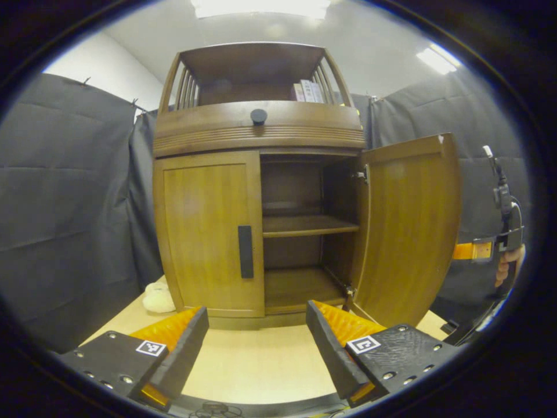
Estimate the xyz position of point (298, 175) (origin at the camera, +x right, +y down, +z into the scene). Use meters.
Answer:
(0.092, -0.170, 0.812)

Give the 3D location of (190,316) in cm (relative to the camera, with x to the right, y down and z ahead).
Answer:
(-6.5, 9.6, 11.0)

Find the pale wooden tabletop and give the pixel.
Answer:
(250, 360)

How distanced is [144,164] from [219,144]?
3.190 ft

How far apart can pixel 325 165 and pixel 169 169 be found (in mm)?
591

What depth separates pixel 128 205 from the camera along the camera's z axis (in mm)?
959

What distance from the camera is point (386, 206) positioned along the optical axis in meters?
0.387

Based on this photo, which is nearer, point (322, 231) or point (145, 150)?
point (322, 231)

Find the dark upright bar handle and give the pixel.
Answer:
(245, 251)

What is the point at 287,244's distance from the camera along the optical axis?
827 mm

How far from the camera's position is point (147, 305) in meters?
0.464

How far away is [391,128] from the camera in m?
0.972

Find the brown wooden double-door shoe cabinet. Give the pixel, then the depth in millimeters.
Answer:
(258, 192), 433 millimeters

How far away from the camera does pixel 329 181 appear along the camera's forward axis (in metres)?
0.724

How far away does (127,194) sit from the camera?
0.966 m

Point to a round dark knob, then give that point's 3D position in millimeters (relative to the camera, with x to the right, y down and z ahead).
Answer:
[258,116], at (-39, -244, 384)

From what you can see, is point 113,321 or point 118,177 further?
point 118,177

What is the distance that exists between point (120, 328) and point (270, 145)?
2.753 ft

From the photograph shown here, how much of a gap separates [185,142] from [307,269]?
72.8cm

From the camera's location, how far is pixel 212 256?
1.424 feet
